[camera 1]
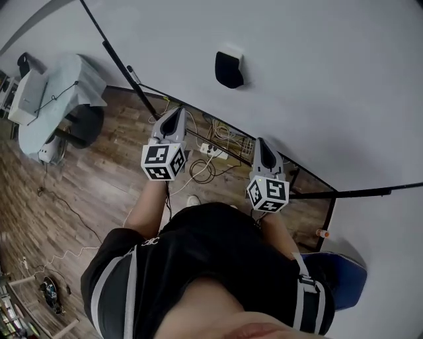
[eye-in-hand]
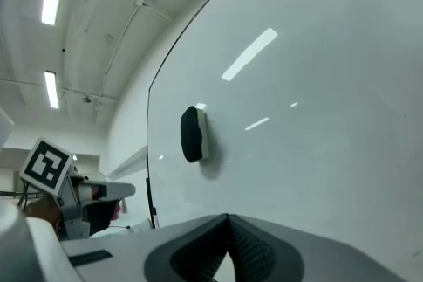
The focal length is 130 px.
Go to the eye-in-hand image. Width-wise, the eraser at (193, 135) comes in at 5.3 cm.
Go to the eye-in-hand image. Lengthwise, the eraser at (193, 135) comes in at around 11.1 cm.
